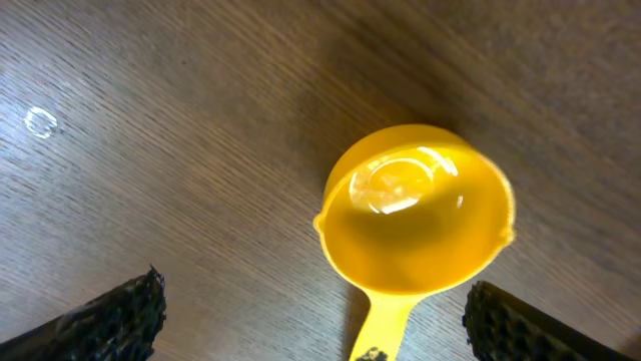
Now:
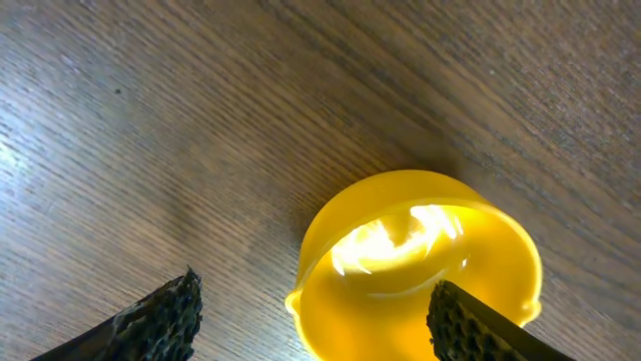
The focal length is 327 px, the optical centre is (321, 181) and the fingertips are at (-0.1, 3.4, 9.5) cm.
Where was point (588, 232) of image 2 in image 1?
[572, 184]
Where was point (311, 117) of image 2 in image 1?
[335, 83]
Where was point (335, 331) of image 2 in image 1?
[351, 254]
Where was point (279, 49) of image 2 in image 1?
[310, 26]
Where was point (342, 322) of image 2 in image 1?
[357, 248]
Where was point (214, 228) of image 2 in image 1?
[257, 173]
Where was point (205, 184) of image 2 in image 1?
[250, 137]
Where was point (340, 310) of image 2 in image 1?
[355, 240]
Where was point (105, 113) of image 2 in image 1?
[174, 80]
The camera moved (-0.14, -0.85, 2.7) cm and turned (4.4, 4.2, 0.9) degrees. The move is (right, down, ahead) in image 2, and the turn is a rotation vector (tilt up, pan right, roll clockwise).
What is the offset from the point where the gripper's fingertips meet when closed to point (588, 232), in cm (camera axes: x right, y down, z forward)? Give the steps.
In image 1: (572, 184)
Lens distortion: small
Without the rotation = (572, 184) rotated by (-4.4, -4.2, -0.9) degrees = (537, 205)
Disparity in x = 537 - 588 = -51 px
Pixels from centre = 537 - 321 = 216 px
Depth = (focal length * move right - pixels from centre * move ahead) / disparity = (327 * (-0.14) - 216 * 2.7) / (-51) = (-45.78 - 583.2) / (-51) = -628.98 / (-51) = 12.3 cm
Right of the camera ≈ 10.2 cm
Down from the camera ≈ 2.0 cm
From the fingertips = (right, down, depth) - fingertips = (10.2, 2.0, 12.3) - (-0.1, 3.4, 9.5) = (10.3, -1.4, 2.8) cm
Between the fingers? no
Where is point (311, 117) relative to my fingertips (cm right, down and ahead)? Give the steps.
In image 1: (335, 83)
Lens distortion: small
Without the rotation = (335, 83) rotated by (-4.4, -4.2, -0.9) degrees = (310, 110)
Disparity in y = 110 - 117 = -7 px, too small to triangulate
Depth by eye ≈ 10.6 cm
Right of the camera = (x - centre x) * depth / focal length = (311 - 321) * 10.6 / 327 = -0.3 cm
Down from the camera = (y - centre y) * depth / focal length = (117 - 181) * 10.6 / 327 = -2.1 cm
From the fingertips = (right, down, depth) - fingertips = (-0.3, -2.1, 10.6) - (-0.1, 3.4, 9.5) = (-0.2, -5.5, 1.1) cm
Between the fingers? no
